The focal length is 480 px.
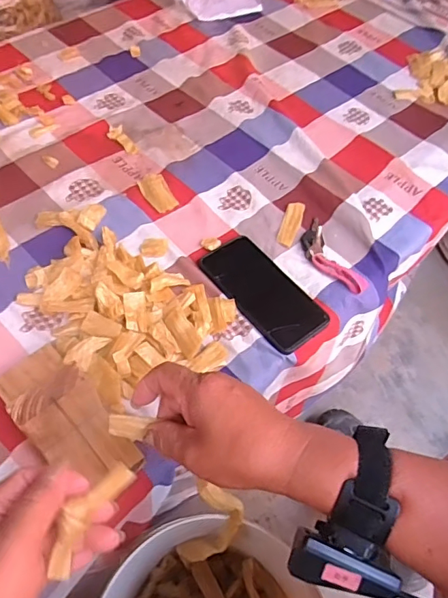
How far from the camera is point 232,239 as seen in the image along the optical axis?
24.30 inches

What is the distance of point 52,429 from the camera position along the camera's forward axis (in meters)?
0.412

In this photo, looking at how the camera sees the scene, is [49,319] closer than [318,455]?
No

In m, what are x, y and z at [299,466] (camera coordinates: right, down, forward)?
(0.050, 0.110, 0.314)

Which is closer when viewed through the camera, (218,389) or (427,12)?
(218,389)

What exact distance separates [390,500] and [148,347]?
296 millimetres

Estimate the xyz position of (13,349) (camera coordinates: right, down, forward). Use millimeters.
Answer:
(-229, 54, 518)

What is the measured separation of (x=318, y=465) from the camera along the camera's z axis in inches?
12.25

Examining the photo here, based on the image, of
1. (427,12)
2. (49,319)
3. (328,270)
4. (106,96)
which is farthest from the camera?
(427,12)

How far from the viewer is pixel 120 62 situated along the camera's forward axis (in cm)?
81.9

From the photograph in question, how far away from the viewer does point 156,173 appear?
672mm

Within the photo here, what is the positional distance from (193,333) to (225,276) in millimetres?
93

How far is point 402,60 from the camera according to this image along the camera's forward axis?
2.818 ft

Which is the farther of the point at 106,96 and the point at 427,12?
the point at 427,12

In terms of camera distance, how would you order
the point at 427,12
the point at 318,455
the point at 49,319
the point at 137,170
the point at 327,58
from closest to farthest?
1. the point at 318,455
2. the point at 49,319
3. the point at 137,170
4. the point at 327,58
5. the point at 427,12

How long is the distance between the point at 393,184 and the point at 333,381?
0.307m

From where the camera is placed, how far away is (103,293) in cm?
53.5

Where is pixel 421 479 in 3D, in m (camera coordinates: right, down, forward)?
(0.124, 0.113, 0.299)

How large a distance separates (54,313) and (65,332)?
0.033 meters

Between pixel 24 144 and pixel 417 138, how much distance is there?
593 mm

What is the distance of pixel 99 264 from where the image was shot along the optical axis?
0.558 m

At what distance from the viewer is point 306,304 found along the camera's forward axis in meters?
0.561

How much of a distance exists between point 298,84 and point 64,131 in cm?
39.0
